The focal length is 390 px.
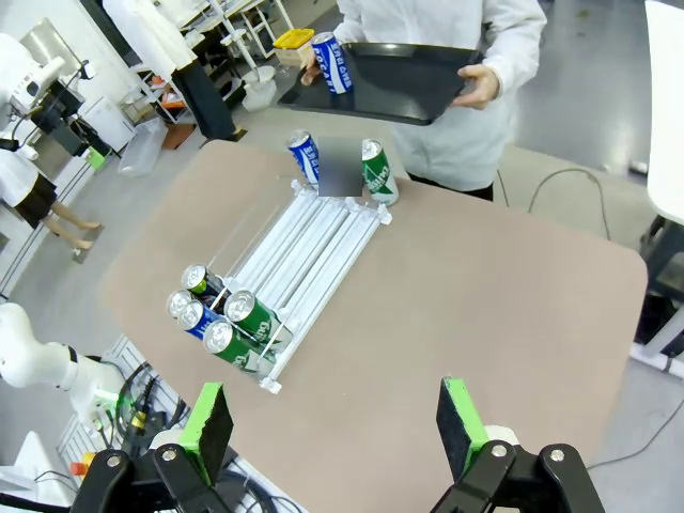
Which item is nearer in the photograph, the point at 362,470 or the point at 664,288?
the point at 362,470

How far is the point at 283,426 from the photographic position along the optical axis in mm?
578

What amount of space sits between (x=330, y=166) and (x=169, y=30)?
202.9 centimetres

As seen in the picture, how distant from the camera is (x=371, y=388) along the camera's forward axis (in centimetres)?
56.6

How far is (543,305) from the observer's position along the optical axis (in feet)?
1.750

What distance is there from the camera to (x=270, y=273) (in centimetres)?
74.1

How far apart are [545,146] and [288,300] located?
67.85 inches

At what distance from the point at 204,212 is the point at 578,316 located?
0.847 m

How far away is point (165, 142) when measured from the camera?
3.117 meters

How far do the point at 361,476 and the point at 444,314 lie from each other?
27.2cm

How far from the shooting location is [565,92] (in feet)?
6.323

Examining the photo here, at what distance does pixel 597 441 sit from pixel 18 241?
4.839m

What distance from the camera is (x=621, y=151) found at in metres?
1.594

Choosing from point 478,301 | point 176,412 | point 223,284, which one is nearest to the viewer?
point 478,301

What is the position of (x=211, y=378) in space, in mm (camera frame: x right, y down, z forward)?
(-243, 209, 671)

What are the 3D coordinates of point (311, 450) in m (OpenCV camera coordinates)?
(-0.047, 0.280, 0.544)

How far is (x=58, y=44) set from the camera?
2.754m

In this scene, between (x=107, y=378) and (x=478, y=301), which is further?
(x=107, y=378)

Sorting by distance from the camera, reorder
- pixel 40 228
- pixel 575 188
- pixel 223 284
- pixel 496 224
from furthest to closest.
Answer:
1. pixel 40 228
2. pixel 575 188
3. pixel 223 284
4. pixel 496 224

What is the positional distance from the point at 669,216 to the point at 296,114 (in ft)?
8.322

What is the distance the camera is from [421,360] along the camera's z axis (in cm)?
56.0

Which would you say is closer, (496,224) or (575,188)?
(496,224)

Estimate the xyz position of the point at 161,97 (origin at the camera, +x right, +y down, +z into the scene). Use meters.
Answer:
(-1.613, -1.499, 2.998)
